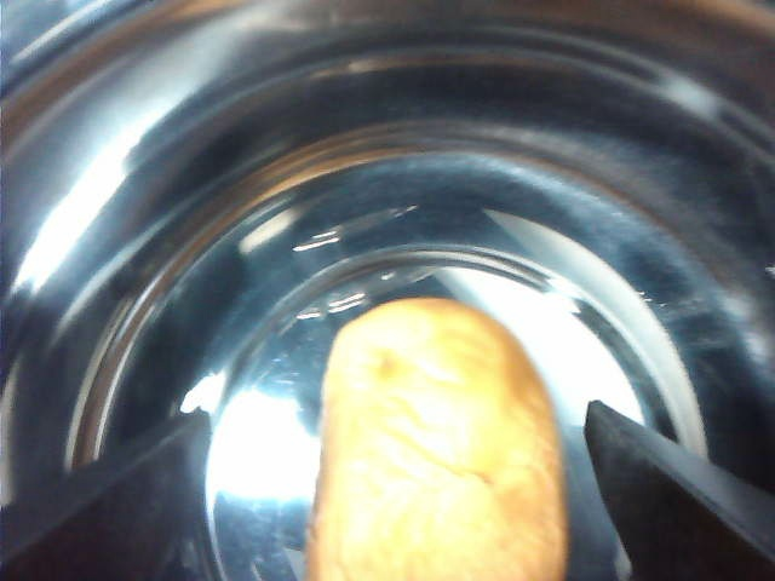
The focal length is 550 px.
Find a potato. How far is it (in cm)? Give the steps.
Pixel: (440, 481)
Opposite edges: (322, 439), (557, 439)
Size in the image = 557 - 322 = 235 px
Real size ~ 4.5 cm
Distance = focal length * real size / size in the image = 550 * 4.5 / 235 = 10.5 cm
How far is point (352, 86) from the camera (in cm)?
12.6
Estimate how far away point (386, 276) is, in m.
0.165
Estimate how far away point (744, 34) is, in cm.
9.3
